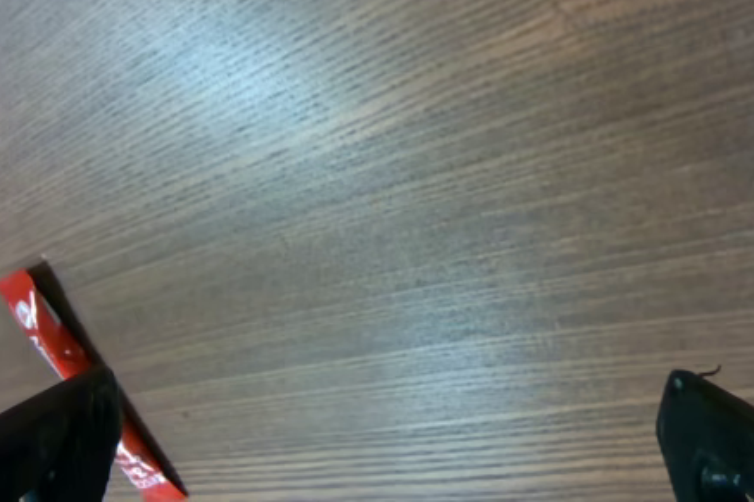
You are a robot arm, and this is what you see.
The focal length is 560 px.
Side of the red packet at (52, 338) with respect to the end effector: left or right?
left
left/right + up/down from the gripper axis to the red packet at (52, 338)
left by 17.7 centimeters / down by 12.0 centimeters
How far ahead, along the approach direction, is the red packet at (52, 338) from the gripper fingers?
15.8 centimeters
